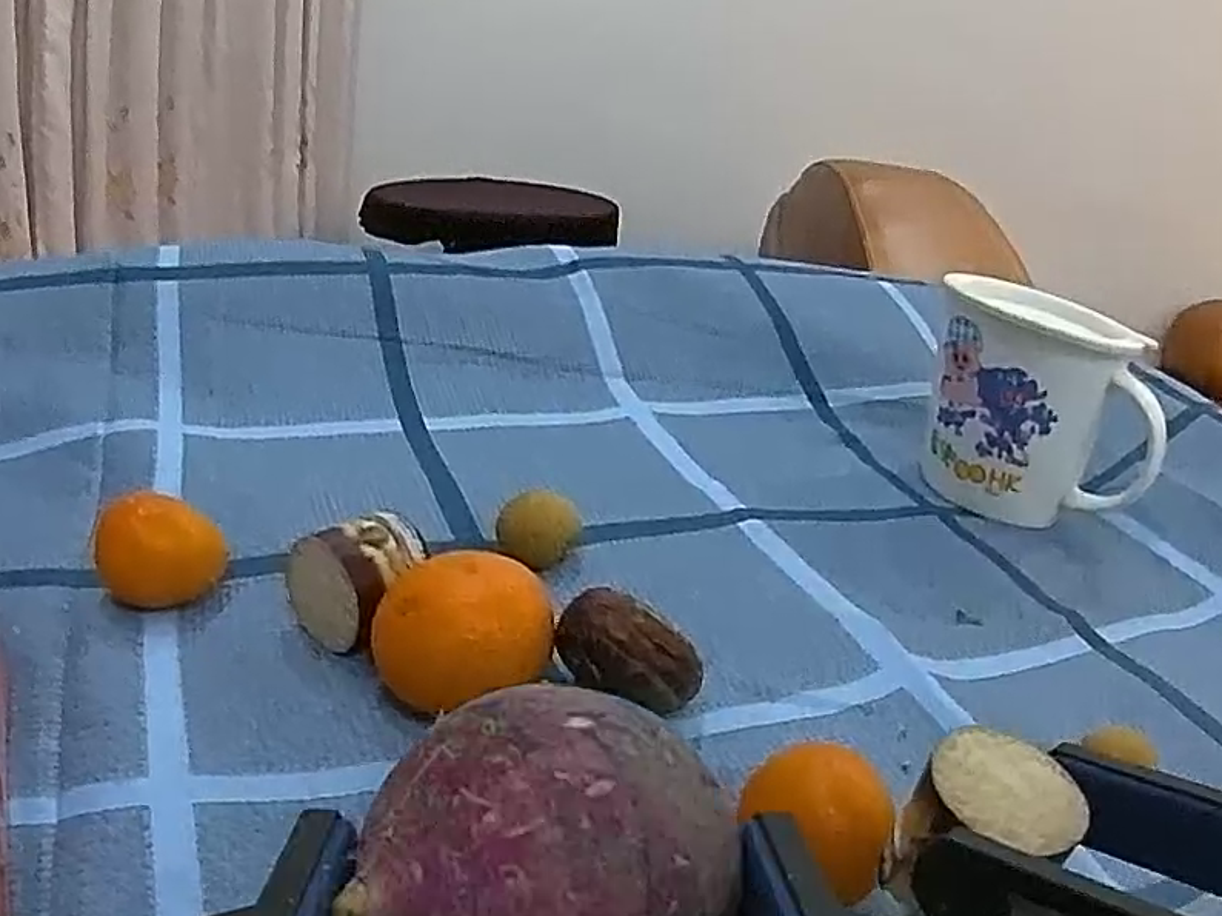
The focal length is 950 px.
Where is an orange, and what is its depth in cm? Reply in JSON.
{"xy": [465, 622], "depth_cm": 23.3}
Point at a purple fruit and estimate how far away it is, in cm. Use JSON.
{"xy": [542, 893], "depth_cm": 9.6}
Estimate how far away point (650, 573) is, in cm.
31.9
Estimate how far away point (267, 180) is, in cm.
205.7
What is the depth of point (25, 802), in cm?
20.0
